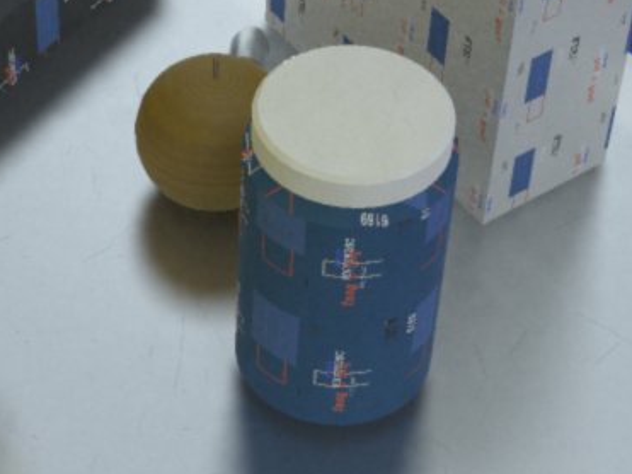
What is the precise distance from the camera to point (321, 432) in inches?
31.52

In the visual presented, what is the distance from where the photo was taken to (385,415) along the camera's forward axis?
800mm

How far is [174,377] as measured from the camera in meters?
0.815

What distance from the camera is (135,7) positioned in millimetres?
968

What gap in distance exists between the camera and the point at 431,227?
737mm

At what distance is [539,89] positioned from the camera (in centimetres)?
84.1

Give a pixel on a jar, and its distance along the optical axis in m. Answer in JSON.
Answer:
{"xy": [343, 232], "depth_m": 0.719}

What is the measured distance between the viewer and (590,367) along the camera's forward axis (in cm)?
83.0
